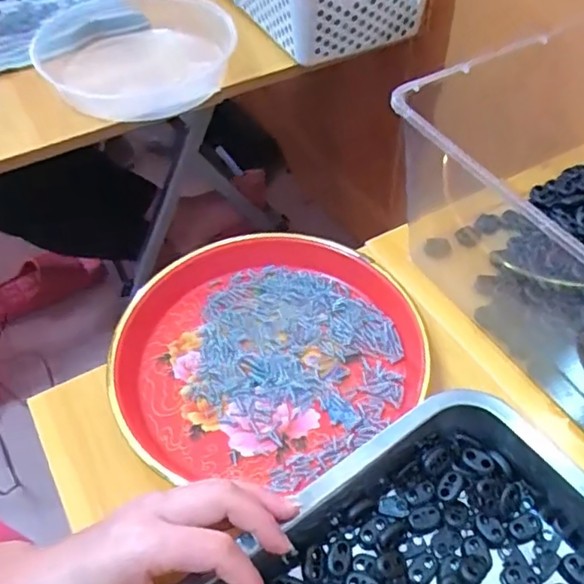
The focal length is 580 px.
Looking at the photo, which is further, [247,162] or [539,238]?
[247,162]

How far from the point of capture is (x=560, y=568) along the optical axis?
331 millimetres

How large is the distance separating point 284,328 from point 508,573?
0.23m

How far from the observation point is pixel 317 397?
408 millimetres

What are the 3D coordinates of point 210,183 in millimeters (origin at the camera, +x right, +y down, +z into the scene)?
(-160, -215, 1160)

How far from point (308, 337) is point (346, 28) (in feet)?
1.66

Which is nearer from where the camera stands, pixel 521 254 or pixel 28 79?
pixel 521 254

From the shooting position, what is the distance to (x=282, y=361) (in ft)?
1.40

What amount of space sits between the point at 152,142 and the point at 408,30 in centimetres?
85.0

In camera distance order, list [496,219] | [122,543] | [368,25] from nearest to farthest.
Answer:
[122,543]
[496,219]
[368,25]

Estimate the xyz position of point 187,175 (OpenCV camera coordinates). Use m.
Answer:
(-0.199, -0.222, 1.122)

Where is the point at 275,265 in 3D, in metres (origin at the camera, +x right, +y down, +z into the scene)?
(-0.014, -0.022, 0.490)

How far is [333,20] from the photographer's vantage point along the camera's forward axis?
0.76m

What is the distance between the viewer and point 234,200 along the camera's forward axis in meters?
1.22

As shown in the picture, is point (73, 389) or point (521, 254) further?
point (521, 254)

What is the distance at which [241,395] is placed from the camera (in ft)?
1.35

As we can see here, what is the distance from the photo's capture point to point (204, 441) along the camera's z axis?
15.42 inches

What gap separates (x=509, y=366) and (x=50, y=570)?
0.33 metres

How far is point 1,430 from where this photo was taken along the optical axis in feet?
3.36

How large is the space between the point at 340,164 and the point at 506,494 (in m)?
1.15

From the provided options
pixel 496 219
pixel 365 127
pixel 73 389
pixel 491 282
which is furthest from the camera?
pixel 365 127

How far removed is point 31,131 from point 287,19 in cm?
39.6

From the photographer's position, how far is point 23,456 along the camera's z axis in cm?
104.2
